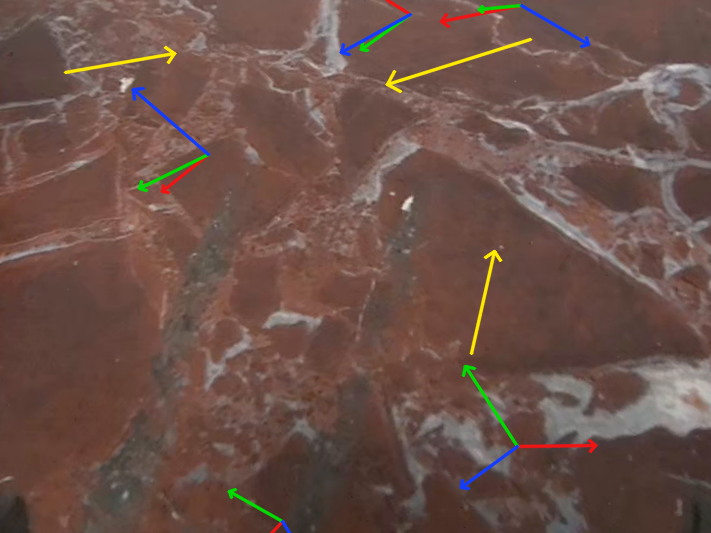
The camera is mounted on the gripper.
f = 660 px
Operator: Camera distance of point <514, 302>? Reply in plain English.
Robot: Looks like 0.192 metres.
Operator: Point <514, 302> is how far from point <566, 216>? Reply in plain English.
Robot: My estimate is 0.035 metres.
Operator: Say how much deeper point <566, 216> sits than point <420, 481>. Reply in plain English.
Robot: 0.040 metres more distance.
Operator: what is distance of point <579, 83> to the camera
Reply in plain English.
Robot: Somewhere near 0.236 metres.
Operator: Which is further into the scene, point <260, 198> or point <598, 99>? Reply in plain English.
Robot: That would be point <598, 99>.
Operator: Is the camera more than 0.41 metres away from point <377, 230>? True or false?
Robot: false
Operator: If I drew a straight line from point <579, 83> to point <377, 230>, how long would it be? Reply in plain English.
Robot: approx 0.098 metres
